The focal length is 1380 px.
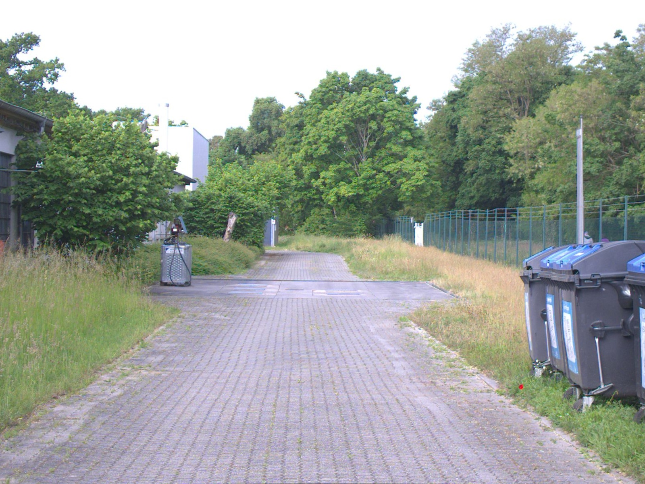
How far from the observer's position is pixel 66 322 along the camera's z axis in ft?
51.7

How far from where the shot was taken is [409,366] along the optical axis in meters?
17.1

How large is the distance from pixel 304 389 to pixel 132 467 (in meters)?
5.05

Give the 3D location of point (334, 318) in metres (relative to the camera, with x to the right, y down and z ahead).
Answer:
(0.23, 1.44, 26.39)

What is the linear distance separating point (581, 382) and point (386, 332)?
37.3 ft

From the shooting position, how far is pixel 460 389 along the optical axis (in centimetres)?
1473

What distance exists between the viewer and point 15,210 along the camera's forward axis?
105 ft

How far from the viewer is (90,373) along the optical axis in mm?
14213

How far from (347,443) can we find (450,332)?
39.8 feet

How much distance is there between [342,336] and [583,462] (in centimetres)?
1205

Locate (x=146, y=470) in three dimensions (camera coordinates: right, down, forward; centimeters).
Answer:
(-117, 152, 923)

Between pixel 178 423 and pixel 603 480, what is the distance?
387 centimetres

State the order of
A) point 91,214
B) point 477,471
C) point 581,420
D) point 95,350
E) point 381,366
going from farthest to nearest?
point 91,214 > point 381,366 > point 95,350 > point 581,420 > point 477,471

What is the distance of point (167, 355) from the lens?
58.9 ft

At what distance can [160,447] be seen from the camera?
1017 centimetres

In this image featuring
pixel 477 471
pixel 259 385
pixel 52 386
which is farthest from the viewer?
pixel 259 385

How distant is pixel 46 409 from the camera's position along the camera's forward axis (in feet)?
38.9

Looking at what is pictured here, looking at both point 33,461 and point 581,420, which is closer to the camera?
point 33,461

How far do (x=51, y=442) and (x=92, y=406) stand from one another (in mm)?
2195

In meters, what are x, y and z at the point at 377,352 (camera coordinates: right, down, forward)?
(0.77, 1.52, 19.04)

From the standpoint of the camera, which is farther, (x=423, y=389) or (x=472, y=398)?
(x=423, y=389)

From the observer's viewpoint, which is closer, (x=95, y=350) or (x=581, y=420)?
(x=581, y=420)

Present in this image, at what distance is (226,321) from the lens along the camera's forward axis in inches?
978
